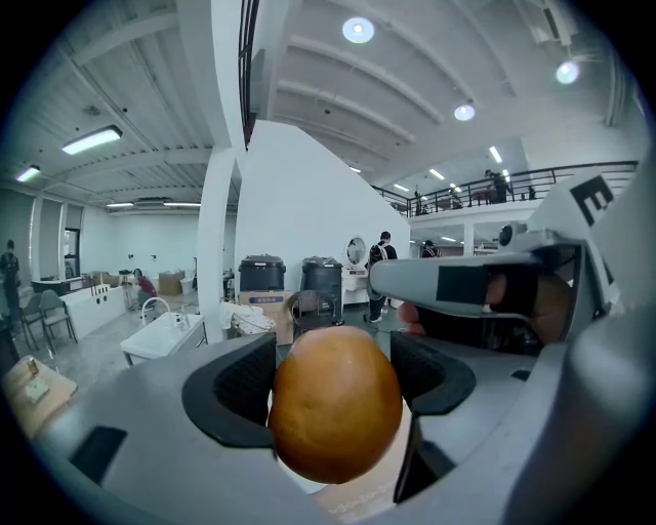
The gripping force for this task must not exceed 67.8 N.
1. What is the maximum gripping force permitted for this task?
67.8 N
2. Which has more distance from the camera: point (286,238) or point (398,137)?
Point (398,137).
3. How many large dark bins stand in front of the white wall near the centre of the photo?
Two
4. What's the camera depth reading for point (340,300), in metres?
2.22 meters.
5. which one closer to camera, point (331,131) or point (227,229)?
Point (227,229).
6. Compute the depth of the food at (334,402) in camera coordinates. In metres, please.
0.09 meters.
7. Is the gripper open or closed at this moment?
The gripper is closed on an object.
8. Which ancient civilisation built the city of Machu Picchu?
Machu Picchu was built by the Inca civilisation.
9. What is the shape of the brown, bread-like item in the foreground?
It has a rounded, slightly oval shape.
